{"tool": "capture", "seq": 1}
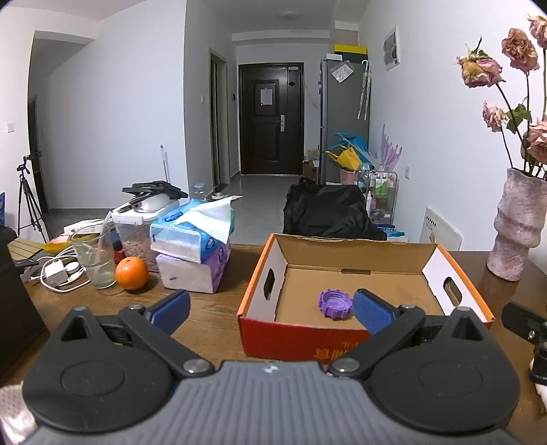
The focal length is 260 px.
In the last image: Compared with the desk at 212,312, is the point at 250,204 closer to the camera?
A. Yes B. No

B. No

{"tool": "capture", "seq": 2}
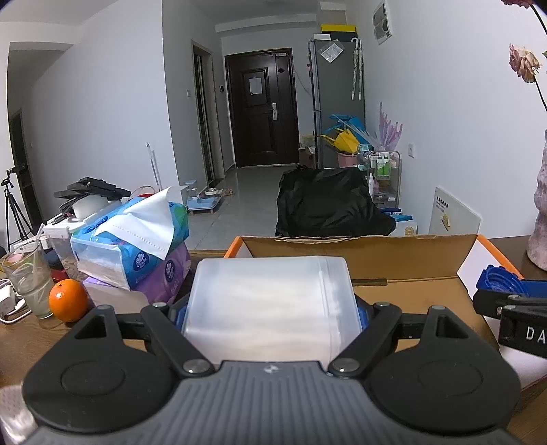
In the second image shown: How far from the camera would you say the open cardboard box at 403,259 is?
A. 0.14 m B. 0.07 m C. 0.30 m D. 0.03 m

C. 0.30 m

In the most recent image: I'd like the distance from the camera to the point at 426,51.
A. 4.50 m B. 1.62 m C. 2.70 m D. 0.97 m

D. 0.97 m

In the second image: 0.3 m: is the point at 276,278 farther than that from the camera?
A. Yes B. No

B. No

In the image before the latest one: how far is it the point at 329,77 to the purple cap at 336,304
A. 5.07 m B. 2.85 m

B. 2.85 m

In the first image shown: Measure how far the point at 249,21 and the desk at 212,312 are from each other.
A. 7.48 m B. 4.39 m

B. 4.39 m

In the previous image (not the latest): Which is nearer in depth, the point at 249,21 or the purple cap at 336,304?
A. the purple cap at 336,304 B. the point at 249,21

A. the purple cap at 336,304

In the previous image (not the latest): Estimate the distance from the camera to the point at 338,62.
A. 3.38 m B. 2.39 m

B. 2.39 m

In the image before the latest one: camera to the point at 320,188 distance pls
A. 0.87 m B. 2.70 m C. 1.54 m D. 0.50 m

C. 1.54 m

